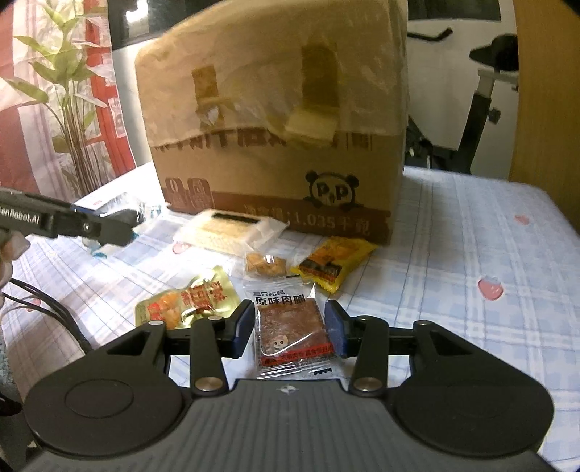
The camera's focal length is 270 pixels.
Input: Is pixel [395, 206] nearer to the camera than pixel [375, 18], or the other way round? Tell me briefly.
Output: Between pixel [375, 18] and pixel [395, 206], the one closer to the camera is pixel [375, 18].
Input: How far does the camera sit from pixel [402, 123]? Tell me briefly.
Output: The distance between the lens and pixel [402, 123] is 178 millimetres.
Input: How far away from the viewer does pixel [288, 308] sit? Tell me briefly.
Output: Pixel [288, 308] appears at a camera distance of 151 millimetres.
